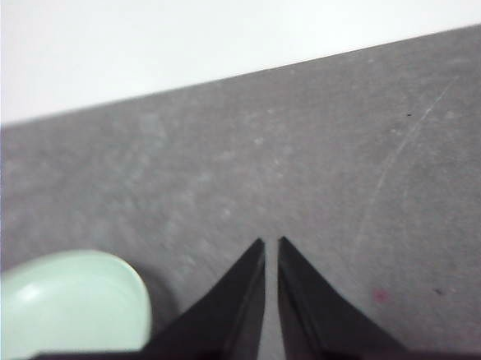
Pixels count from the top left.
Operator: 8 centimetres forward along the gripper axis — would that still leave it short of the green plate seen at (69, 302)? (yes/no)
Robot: Yes
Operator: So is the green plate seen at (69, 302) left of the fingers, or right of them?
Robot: That's left.
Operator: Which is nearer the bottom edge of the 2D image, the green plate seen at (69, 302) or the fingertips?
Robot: The green plate seen at (69, 302) is nearer the bottom of the 2D image than the fingertips.
